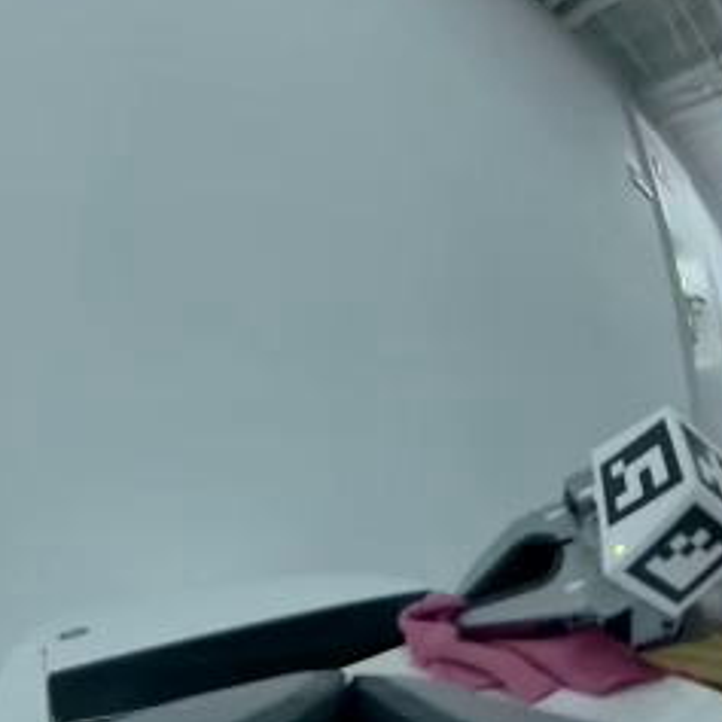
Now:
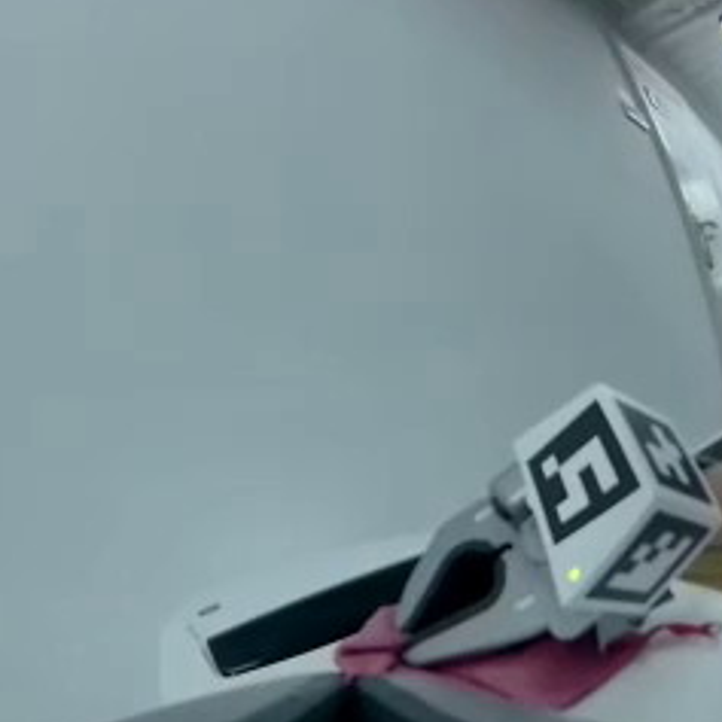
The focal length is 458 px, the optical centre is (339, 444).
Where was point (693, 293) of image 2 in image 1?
[675, 366]
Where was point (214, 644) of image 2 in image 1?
[61, 678]
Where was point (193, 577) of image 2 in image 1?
[82, 588]
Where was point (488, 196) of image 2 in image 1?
[485, 229]
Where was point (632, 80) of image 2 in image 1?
[642, 150]
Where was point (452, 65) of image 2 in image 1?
[469, 94]
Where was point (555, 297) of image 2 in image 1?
[540, 344]
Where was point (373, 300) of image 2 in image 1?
[344, 309]
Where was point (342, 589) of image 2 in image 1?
[238, 636]
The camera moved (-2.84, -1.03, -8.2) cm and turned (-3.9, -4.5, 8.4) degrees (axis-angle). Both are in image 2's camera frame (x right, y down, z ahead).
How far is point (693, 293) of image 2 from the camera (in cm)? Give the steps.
In image 1: (675, 366)
Lens distortion: too large to triangulate
Estimated depth: about 153.7 cm
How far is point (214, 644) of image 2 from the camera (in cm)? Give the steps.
In image 1: (61, 678)
Lens distortion: too large to triangulate
Estimated depth: about 31.9 cm
